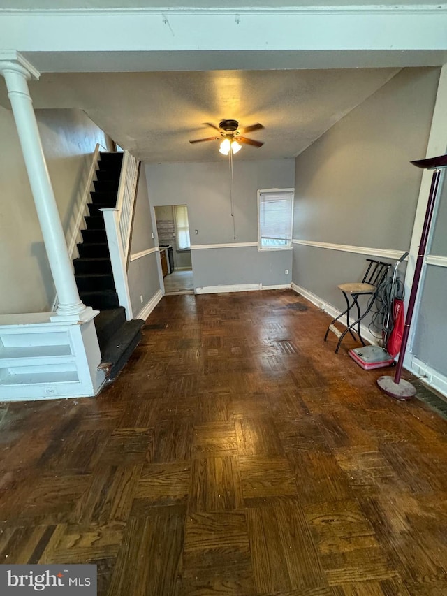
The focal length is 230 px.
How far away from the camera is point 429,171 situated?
1806 millimetres

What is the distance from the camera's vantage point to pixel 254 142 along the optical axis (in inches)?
117

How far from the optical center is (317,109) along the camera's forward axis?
8.55 feet

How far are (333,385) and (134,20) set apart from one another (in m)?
2.82

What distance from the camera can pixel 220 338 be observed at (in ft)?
9.59

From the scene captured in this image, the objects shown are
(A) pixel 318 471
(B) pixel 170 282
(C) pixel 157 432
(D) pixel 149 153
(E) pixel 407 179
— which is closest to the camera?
(A) pixel 318 471

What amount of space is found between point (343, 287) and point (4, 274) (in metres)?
3.21

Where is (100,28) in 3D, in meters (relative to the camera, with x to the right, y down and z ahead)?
(-0.71, -1.55, 1.35)

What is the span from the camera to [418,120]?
6.29 ft

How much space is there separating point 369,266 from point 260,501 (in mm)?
2399

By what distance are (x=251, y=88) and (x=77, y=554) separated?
11.0 feet

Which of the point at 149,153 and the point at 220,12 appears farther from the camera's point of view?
the point at 149,153

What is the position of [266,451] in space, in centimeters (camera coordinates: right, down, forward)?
(26, 93, 142)

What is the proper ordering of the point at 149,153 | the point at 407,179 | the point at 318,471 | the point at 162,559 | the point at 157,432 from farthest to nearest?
the point at 149,153 → the point at 407,179 → the point at 157,432 → the point at 318,471 → the point at 162,559

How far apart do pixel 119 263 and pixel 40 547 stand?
247 centimetres

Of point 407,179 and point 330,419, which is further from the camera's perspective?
point 407,179

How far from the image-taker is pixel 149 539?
1031 millimetres

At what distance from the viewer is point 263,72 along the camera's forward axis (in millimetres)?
1934

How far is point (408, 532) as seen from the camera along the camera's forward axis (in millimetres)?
1019

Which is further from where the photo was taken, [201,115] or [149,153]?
[149,153]

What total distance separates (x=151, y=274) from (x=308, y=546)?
4183 millimetres

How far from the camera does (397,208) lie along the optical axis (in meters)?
2.18

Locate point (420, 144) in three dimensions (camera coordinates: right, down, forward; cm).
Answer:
(162, -126, 191)
